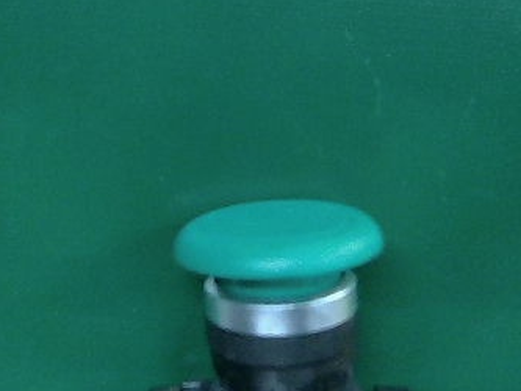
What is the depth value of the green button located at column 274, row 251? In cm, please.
13.0 cm.
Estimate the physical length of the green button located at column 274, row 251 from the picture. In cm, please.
3.9 cm.
